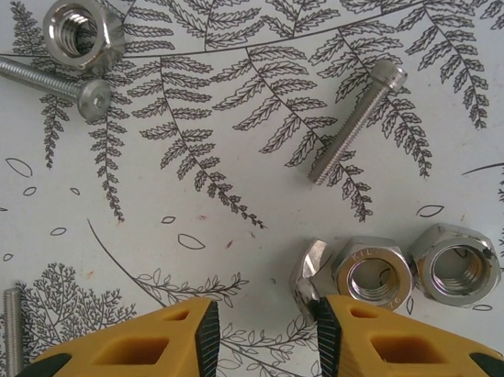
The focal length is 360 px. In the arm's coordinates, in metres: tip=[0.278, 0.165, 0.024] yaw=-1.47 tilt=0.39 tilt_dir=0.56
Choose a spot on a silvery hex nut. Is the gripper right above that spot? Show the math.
Silvery hex nut: at (454, 257)
Where the gripper would land: (276, 295)
Offset right in the image ≈ 0.047 m
Offset up in the image ≈ 0.014 m
Image right, in the arm's axes = (cos(yaw), sin(yaw)) = (cos(-1.47), sin(-1.47)) = (0.101, -0.995)
Image up, in the arm's axes = (-sin(yaw), cos(yaw)) = (0.995, 0.101)
Move = offset right × image right + offset up × image up = 0.047 × (0.101, -0.995) + 0.014 × (0.995, 0.101) = (0.019, -0.045) m
Goal = tip + move = (0.278, 0.165) + (0.019, -0.045) = (0.297, 0.120) m
Distance to move = √(0.019² + (-0.045)²) = 0.049 m
Lined up (within 0.02 m)? 0.049 ≥ 0.02, so no
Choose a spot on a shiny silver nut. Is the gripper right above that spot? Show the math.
Shiny silver nut: at (371, 272)
Where the gripper would land: (276, 295)
Offset right in the image ≈ 0.027 m
Offset up in the image ≈ 0.008 m
Image right, in the arm's axes = (cos(yaw), sin(yaw)) = (cos(-1.47), sin(-1.47)) = (0.101, -0.995)
Image up, in the arm's axes = (-sin(yaw), cos(yaw)) = (0.995, 0.101)
Move = offset right × image right + offset up × image up = 0.027 × (0.101, -0.995) + 0.008 × (0.995, 0.101) = (0.011, -0.026) m
Goal = tip + move = (0.278, 0.165) + (0.011, -0.026) = (0.289, 0.139) m
Distance to move = √(0.011² + (-0.026)²) = 0.028 m
Lined up (within 0.02 m)? 0.028 ≥ 0.02, so no
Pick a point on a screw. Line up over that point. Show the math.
Screw: at (387, 77)
Where the gripper would land: (276, 295)
Offset right in the image ≈ 0.029 m
Offset up in the image ≈ 0.059 m
Image right, in the arm's axes = (cos(yaw), sin(yaw)) = (cos(-1.47), sin(-1.47)) = (0.101, -0.995)
Image up, in the arm's axes = (-sin(yaw), cos(yaw)) = (0.995, 0.101)
Move = offset right × image right + offset up × image up = 0.029 × (0.101, -0.995) + 0.059 × (0.995, 0.101) = (0.062, -0.023) m
Goal = tip + move = (0.278, 0.165) + (0.062, -0.023) = (0.340, 0.142) m
Distance to move = √(0.062² + (-0.023)²) = 0.066 m
Lined up before moving (within 0.02 m)? 0.066 ≥ 0.02, so no
